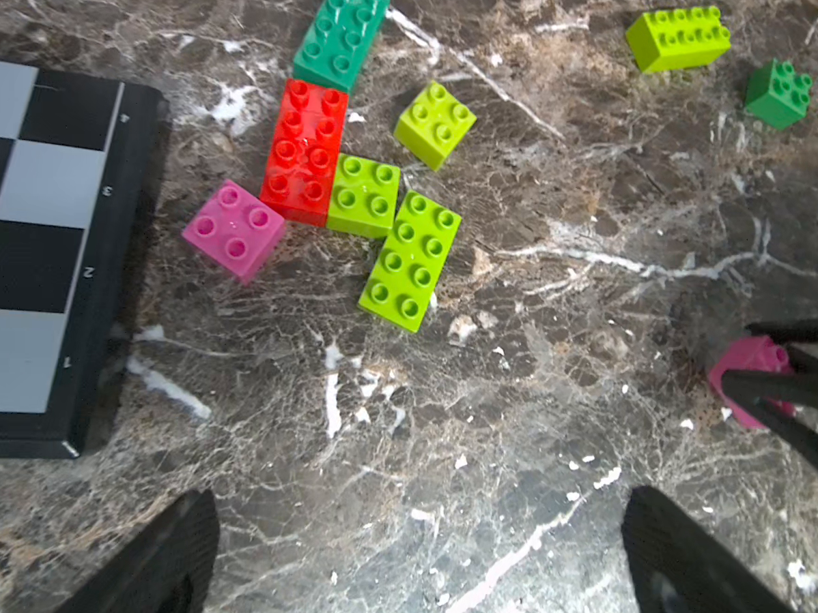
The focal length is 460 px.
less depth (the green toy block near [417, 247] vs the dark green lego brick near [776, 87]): the green toy block
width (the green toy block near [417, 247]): 3.2 centimeters
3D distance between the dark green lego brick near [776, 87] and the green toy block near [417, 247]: 28.3 centimeters
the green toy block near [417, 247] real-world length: 6.2 centimeters
